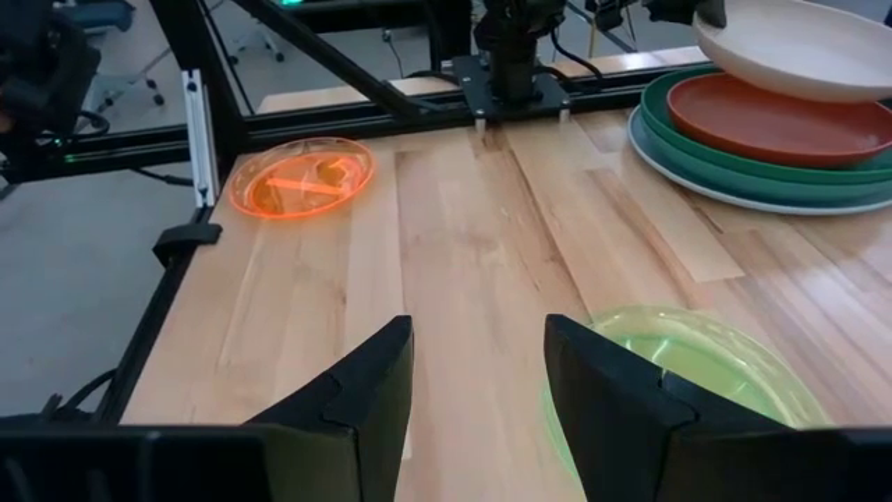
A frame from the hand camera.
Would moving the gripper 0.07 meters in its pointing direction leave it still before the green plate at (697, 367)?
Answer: Yep
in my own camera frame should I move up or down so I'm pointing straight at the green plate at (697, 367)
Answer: Down
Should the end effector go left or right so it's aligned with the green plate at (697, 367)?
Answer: Right
